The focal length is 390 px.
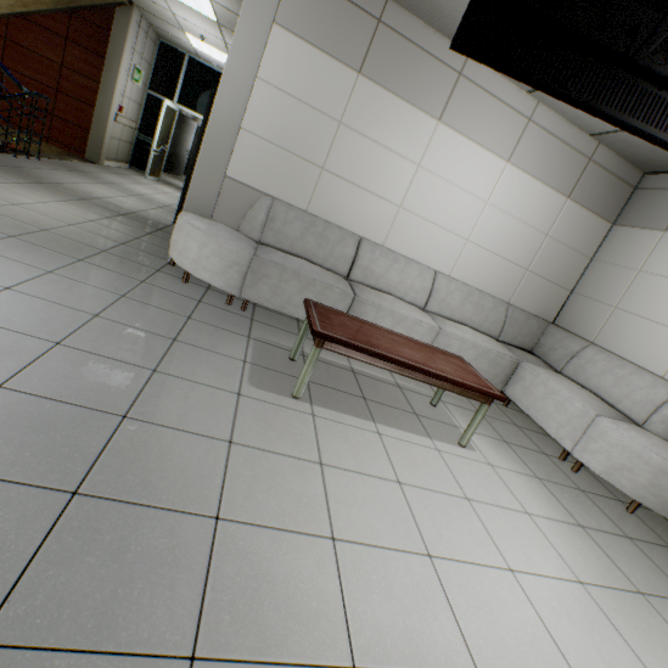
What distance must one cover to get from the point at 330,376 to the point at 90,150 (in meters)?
9.18

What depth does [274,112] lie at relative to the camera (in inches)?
164

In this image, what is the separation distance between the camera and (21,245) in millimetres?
3271

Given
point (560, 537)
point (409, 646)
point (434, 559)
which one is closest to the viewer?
point (409, 646)

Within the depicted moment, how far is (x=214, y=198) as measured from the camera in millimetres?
4349

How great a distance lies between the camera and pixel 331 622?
1317 millimetres

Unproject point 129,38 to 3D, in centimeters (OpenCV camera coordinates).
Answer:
(-431, -626, 872)

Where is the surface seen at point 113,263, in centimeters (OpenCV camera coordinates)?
(-202, -65, 374)

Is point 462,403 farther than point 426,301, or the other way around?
point 426,301

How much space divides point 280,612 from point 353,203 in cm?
412

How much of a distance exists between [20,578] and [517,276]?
18.0 ft

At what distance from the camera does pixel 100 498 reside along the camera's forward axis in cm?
143

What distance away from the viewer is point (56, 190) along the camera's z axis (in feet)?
17.8

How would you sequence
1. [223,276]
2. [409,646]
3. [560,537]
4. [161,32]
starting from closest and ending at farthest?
[409,646]
[560,537]
[223,276]
[161,32]

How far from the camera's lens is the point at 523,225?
4.94 meters

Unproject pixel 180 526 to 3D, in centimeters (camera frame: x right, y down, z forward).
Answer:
(-56, 71, 145)

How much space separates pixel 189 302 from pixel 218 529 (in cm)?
249

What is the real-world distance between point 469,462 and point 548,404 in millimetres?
1703

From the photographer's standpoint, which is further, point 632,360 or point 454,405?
point 632,360

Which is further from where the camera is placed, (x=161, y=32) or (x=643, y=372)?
(x=161, y=32)

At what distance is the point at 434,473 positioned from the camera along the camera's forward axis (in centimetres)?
251

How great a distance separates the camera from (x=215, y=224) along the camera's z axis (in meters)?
4.07

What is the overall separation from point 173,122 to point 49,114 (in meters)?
2.85
